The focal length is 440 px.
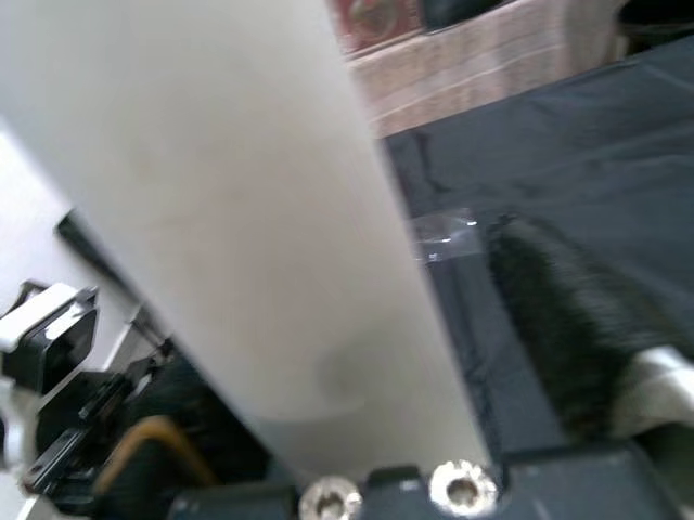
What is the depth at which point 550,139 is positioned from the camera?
0.477 meters

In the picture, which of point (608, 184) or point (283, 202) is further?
point (608, 184)

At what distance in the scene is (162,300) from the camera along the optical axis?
64 millimetres

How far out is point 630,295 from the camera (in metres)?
0.066

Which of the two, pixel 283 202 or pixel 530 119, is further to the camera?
pixel 530 119

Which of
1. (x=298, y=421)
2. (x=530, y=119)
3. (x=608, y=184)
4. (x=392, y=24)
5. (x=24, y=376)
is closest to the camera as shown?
(x=298, y=421)

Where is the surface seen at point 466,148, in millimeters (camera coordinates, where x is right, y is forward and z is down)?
(134, 500, -121)

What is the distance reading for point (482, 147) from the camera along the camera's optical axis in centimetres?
49.5

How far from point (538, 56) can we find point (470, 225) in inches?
24.90

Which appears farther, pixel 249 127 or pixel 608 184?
pixel 608 184

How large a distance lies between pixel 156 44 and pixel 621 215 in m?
0.374

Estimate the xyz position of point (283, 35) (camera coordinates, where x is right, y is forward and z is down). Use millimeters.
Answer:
(-7, 50, -25)

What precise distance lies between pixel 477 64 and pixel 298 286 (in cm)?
88.2

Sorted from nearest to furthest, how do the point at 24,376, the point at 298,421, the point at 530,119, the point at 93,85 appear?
the point at 93,85, the point at 298,421, the point at 24,376, the point at 530,119

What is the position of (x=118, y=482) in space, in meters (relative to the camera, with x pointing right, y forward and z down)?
(-0.034, 0.064, 0.033)

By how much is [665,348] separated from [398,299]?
0.125ft

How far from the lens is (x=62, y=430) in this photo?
211 mm

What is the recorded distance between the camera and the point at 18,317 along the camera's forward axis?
0.672 ft

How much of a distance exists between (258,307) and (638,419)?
0.058 metres

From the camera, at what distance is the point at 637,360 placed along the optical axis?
63mm

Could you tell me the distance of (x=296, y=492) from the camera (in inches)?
2.30

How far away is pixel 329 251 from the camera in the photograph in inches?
2.39
